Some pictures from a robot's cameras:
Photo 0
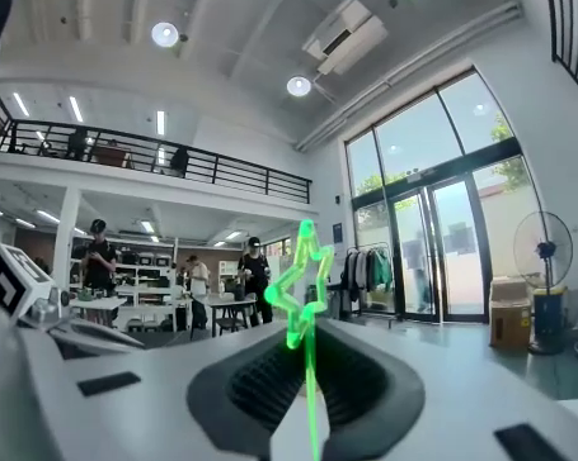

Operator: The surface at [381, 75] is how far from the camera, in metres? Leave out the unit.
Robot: 3.35
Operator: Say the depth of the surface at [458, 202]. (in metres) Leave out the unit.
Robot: 2.57
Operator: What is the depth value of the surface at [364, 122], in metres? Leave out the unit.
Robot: 4.15
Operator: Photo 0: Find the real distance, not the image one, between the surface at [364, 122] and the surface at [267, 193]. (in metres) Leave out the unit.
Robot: 3.05
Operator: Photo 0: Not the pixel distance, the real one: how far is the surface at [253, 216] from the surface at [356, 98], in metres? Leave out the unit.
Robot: 3.82
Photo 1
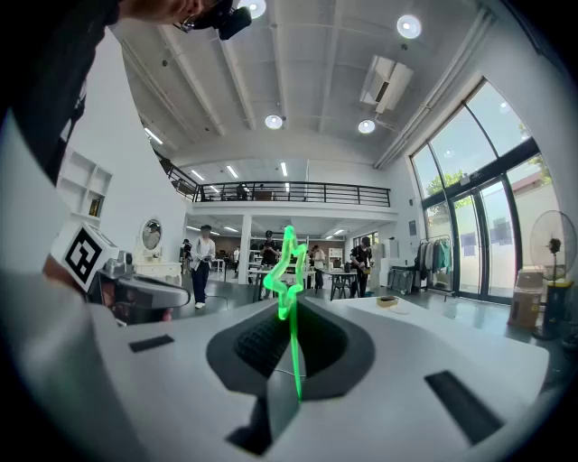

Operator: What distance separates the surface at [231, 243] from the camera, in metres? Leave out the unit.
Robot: 8.07
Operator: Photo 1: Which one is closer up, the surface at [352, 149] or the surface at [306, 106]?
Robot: surface at [306, 106]
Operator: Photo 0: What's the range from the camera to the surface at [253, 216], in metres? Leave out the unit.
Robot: 4.77
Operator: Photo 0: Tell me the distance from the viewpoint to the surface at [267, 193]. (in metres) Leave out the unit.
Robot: 4.88
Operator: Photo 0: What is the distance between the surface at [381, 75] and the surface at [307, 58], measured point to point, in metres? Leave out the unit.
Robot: 1.90
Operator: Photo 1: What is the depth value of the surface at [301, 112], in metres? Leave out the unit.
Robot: 4.34
